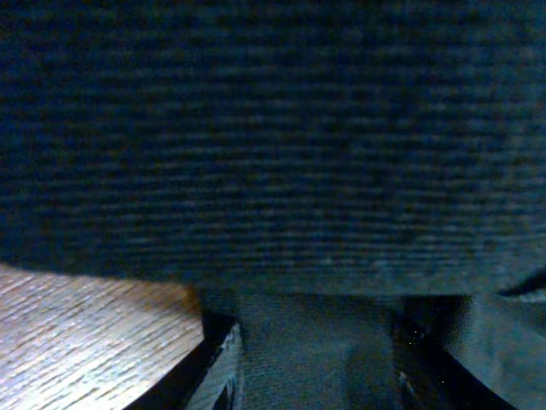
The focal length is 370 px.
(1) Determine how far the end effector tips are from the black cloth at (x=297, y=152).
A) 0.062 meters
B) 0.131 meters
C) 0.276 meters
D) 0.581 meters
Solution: A
